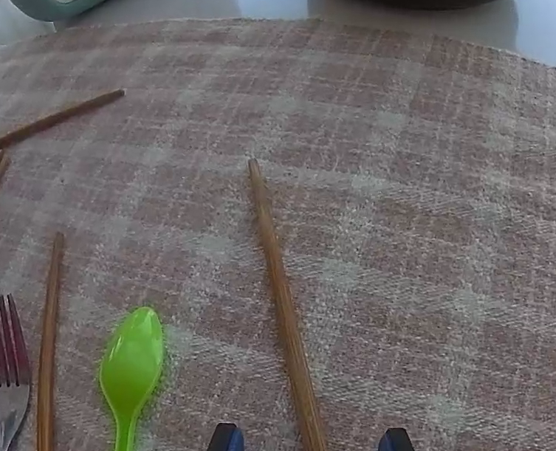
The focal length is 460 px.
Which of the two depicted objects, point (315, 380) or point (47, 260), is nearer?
point (315, 380)

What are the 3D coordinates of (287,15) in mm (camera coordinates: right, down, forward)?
(4, -125, 249)

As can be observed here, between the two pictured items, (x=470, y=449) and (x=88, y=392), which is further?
(x=88, y=392)

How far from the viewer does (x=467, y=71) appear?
202 mm

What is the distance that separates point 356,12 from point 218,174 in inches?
5.24

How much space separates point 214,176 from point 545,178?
13.8 centimetres

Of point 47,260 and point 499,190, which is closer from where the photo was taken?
point 499,190

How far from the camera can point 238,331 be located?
15.4 cm

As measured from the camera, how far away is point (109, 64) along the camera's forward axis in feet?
0.839

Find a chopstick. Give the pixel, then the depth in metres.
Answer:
[302,394], 0.138 metres

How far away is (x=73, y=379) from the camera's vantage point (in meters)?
0.156

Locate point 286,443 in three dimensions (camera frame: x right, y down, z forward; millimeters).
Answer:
(2, 69, 132)

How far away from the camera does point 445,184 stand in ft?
0.558

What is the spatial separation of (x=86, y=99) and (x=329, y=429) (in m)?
0.219

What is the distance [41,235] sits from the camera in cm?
19.6

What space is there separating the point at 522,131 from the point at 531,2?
0.132m

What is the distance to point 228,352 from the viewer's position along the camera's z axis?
0.495ft

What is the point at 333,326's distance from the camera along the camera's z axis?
0.149 meters
